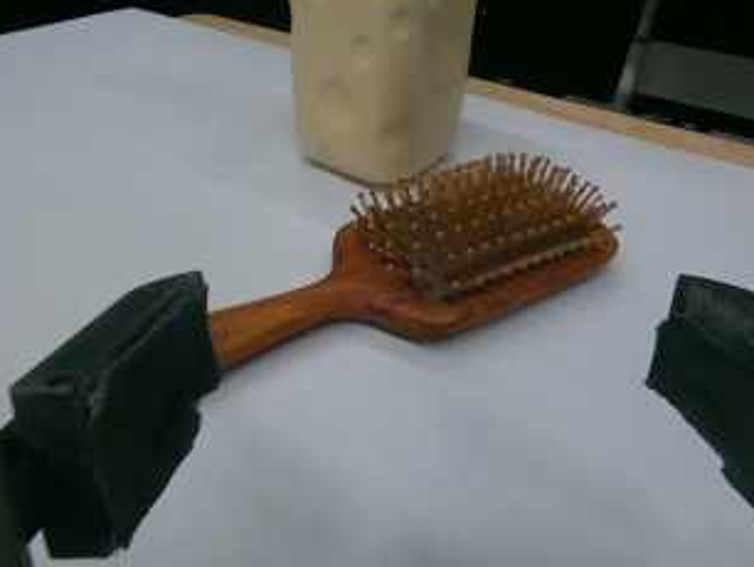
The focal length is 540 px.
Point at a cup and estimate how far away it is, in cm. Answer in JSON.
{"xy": [383, 67], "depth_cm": 26.6}
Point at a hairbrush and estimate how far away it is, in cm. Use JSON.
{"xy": [437, 265], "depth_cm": 21.7}
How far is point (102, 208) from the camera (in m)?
0.29
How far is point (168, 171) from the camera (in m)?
0.32
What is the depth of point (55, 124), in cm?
37.0
